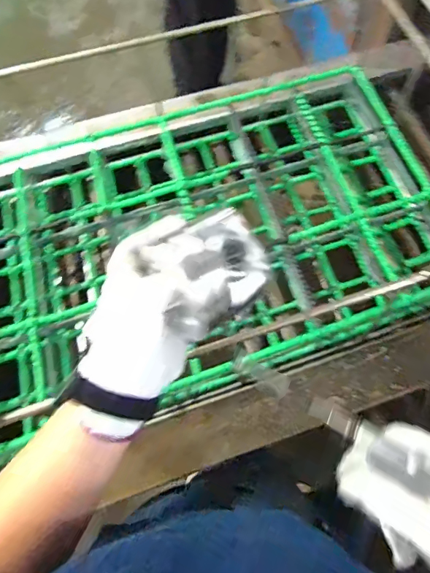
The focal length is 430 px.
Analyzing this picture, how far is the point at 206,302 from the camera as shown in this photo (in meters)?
0.34

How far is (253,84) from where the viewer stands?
86.5 centimetres

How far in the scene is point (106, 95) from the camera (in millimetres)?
1835

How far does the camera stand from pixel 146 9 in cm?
210.3

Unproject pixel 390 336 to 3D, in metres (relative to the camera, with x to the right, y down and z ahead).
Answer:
(0.278, 0.079, 0.661)

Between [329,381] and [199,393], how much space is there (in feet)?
0.66

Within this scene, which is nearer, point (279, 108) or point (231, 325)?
point (231, 325)

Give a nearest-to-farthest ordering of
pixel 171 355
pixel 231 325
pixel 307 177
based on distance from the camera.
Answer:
pixel 171 355 < pixel 231 325 < pixel 307 177

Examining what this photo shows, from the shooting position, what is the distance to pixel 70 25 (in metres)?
2.15

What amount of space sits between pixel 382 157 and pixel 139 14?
74.31 inches

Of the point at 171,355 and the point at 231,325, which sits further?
the point at 231,325

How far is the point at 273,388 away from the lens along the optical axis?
65.9 cm

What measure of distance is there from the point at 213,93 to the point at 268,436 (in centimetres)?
67.1

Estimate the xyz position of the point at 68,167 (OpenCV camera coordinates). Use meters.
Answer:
(-0.279, -0.232, 0.848)

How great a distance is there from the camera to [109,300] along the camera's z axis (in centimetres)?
37.1

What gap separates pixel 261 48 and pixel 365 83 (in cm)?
101.4

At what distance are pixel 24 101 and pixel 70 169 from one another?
1.16 meters

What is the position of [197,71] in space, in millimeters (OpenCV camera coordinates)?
(-60, -744, 1425)

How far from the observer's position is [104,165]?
82.9cm

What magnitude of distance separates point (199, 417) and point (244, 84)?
0.66 m

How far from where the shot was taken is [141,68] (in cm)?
179.5

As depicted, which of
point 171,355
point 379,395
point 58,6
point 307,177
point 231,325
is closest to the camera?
point 171,355

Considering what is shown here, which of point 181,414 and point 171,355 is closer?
point 171,355
